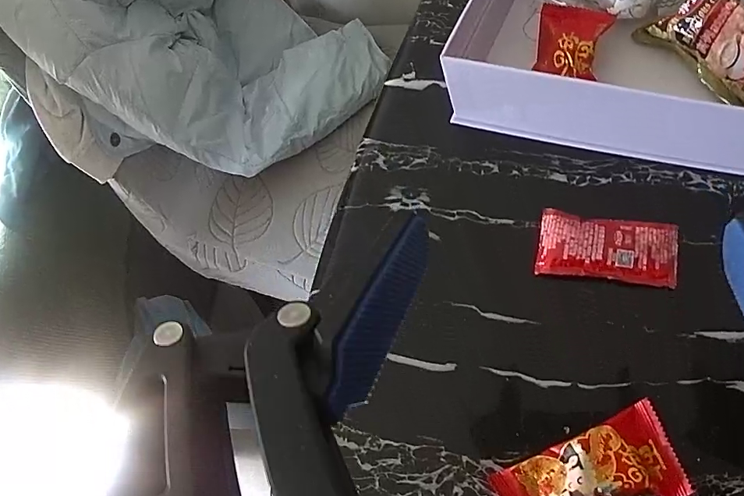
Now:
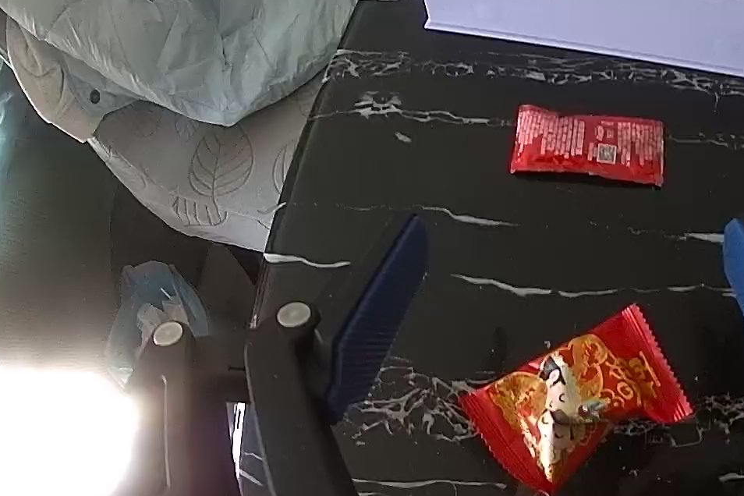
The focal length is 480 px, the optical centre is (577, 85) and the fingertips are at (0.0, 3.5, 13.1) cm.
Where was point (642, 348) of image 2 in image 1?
[651, 437]
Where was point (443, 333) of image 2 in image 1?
[473, 418]
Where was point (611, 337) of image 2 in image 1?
[624, 427]
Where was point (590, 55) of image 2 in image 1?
[611, 157]
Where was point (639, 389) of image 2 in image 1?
[648, 473]
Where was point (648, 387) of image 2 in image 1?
[655, 470]
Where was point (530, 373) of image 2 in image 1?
[551, 456]
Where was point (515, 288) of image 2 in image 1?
[538, 380]
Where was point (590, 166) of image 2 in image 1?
[609, 271]
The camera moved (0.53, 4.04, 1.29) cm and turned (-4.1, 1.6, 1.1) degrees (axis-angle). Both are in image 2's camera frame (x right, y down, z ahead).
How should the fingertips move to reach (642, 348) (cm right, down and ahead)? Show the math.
In image 1: (651, 437)
Lens distortion: too large to triangulate
Depth ≈ 17.3 cm
Right of the camera ≈ 2.6 cm
Down from the camera ≈ 10.7 cm
From the fingertips = (right, down, depth) - fingertips = (2.6, 10.7, 17.3) - (0.0, 3.5, 13.1) = (2.6, 7.2, 4.2) cm
Between the fingers? no
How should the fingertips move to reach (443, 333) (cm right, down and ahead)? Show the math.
In image 1: (473, 418)
Lens distortion: too large to triangulate
Depth ≈ 18.6 cm
Right of the camera ≈ -5.9 cm
Down from the camera ≈ 11.0 cm
From the fingertips = (right, down, depth) - fingertips = (-5.9, 11.0, 18.6) - (0.0, 3.5, 13.1) = (-5.9, 7.5, 5.5) cm
Between the fingers? no
